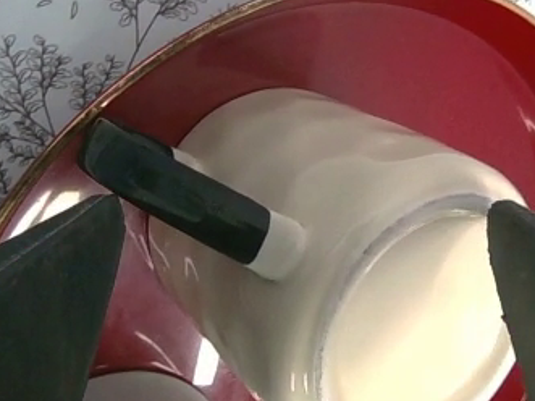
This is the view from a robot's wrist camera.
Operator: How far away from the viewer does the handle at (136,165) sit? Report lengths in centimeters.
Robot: about 14.5 centimeters
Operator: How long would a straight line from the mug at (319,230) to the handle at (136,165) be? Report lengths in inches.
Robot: about 1.7 inches
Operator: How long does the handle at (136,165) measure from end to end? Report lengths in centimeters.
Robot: about 5.7 centimeters
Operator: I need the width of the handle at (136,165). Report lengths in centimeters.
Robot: about 1.3 centimeters
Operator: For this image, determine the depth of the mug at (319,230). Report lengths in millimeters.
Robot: about 142 millimeters
